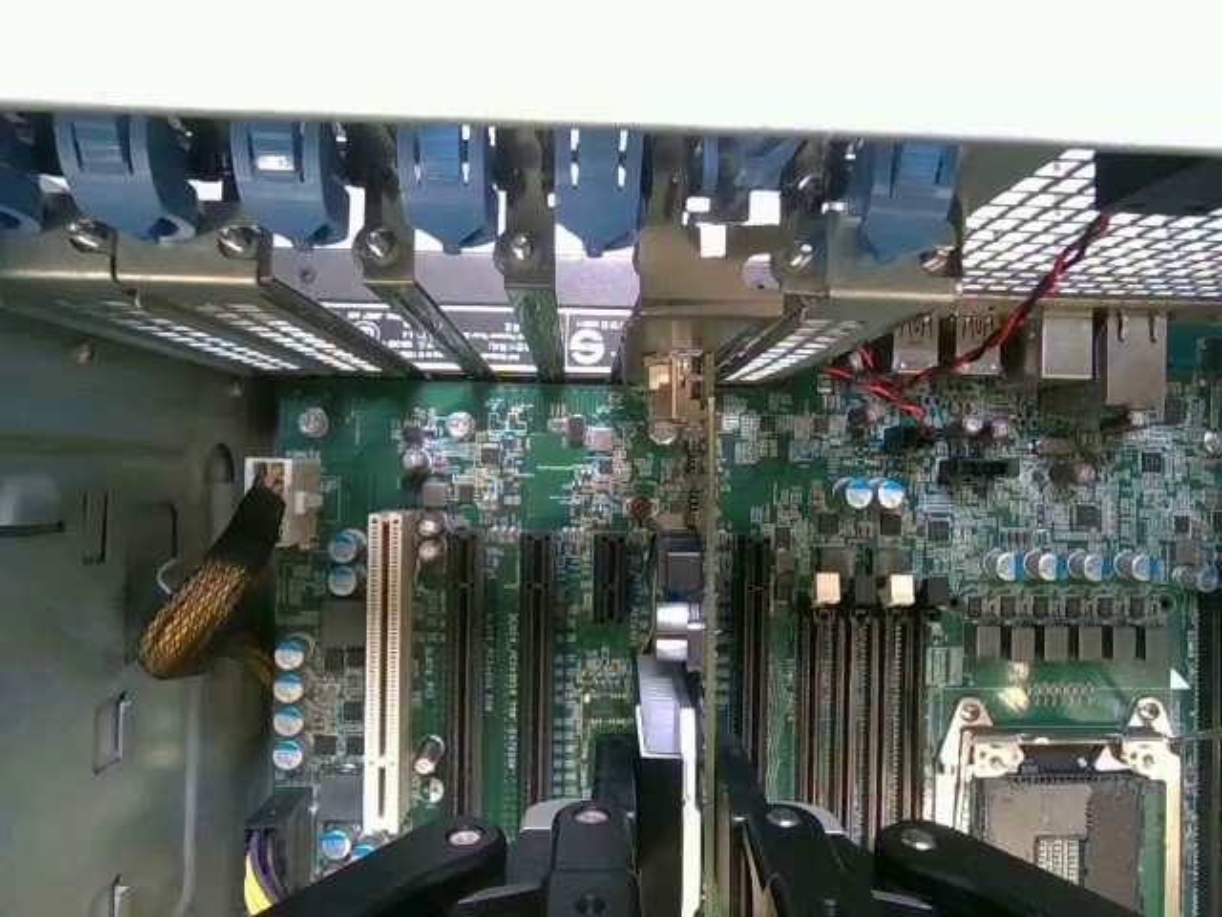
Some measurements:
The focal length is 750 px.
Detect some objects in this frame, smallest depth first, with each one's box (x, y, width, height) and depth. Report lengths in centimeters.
blue plastic latch: [53, 115, 144, 128], 9.2 cm
blue plastic latch: [395, 124, 103, 130], 9.2 cm
blue plastic latch: [229, 120, 120, 132], 9.2 cm
blue plastic latch: [554, 128, 89, 128], 9.4 cm
blue plastic latch: [848, 141, 111, 119], 9.6 cm
braided cable bundle: [136, 476, 148, 204], 14.6 cm
green motherboard: [277, 374, 945, 541], 22.3 cm

